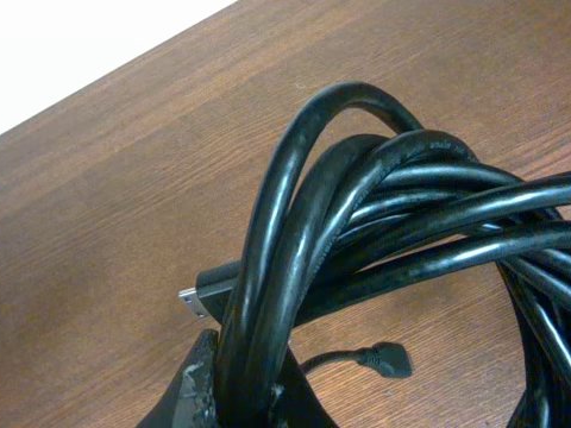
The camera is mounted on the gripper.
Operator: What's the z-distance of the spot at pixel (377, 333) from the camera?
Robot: approximately 33.2 centimetres
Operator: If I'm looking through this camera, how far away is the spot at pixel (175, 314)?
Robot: approximately 36.6 centimetres
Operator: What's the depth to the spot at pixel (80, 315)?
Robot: approximately 38.2 centimetres
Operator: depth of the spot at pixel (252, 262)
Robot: approximately 7.3 centimetres
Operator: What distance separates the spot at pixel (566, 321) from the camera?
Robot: approximately 11.1 centimetres
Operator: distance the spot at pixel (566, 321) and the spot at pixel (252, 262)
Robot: approximately 9.2 centimetres
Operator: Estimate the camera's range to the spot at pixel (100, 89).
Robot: approximately 52.1 centimetres
